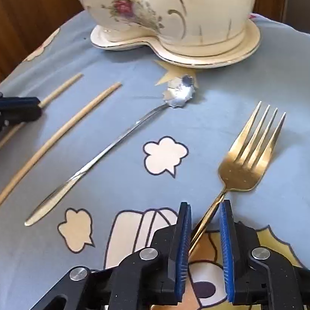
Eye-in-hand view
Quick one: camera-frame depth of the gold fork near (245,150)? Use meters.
It's 0.144 meters away.

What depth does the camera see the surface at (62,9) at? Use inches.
18.3 inches, roughly.

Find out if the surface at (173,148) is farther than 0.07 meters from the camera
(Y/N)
Y

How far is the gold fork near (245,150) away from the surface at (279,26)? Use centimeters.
Roughly 16.0 centimeters.

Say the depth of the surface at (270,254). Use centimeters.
Estimated at 6.9 centimeters.

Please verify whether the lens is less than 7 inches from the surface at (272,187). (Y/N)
Y

